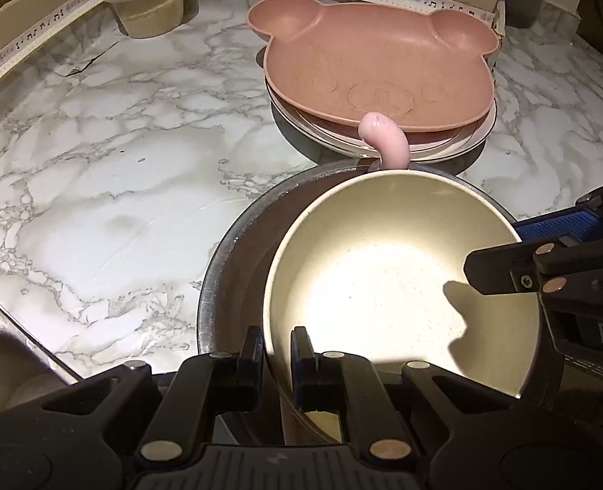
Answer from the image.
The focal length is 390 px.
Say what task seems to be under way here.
The gripper seems to be picking up or placing a cream-lined cup at a large round metal container.

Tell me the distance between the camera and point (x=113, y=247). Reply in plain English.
The camera sees point (x=113, y=247) at a depth of 10.3 inches.

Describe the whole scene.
Black grippers are around a large cup with a cream interior and a pink handle, over a round metal container on a marble-patterned counter. Behind it, a pink bear-shaped plate rests on a stack of round plates. Part of a beige container is visible at the top left, and a metal edge, perhaps of a sink, is at the lower left.

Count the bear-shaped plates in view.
One bear-shaped plate.

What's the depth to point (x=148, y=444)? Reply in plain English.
Point (x=148, y=444) sits 2.3 inches from the camera.

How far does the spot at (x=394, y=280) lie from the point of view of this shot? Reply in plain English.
The picture puts the spot at (x=394, y=280) at a depth of 6.9 inches.

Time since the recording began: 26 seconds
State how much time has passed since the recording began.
26 seconds

